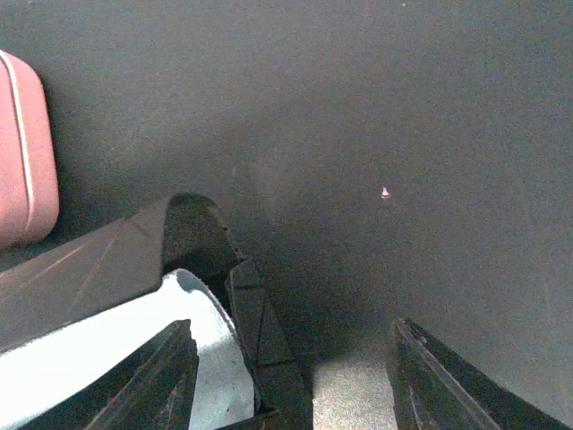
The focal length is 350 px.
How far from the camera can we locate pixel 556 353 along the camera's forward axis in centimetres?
10.3

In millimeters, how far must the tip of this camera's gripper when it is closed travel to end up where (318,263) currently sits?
26

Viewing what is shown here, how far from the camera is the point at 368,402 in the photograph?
4.37 inches

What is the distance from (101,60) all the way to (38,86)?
0.076ft

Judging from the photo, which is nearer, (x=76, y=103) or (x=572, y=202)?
(x=572, y=202)

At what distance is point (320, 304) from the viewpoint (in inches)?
4.44

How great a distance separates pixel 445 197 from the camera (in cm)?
10.7

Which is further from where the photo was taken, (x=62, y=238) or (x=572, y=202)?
(x=62, y=238)

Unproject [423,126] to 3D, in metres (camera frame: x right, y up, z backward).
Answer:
(0.043, 0.028, -0.108)

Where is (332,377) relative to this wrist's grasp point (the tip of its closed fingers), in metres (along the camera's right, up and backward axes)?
(0.013, -0.019, -0.017)

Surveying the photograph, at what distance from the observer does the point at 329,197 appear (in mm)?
112

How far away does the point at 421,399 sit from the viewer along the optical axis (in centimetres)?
7.3

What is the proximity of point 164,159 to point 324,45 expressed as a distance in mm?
65

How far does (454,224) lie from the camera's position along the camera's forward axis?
0.351 feet

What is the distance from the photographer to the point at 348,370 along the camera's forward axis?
11.2 centimetres

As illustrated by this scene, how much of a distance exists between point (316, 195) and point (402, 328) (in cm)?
4.7

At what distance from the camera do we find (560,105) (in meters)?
0.103

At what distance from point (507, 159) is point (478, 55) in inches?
1.30

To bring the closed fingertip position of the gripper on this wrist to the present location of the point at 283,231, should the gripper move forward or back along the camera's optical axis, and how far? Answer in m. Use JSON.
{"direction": "forward", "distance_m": 0.019}

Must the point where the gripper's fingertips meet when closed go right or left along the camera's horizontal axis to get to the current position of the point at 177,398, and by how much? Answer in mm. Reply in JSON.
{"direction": "left", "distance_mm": 27}

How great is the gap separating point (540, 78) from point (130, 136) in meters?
0.132

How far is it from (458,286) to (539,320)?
0.082 feet

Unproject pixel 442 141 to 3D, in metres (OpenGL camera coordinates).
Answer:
(0.049, 0.023, -0.107)

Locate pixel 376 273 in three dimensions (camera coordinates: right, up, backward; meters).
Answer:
(0.029, -0.018, -0.110)
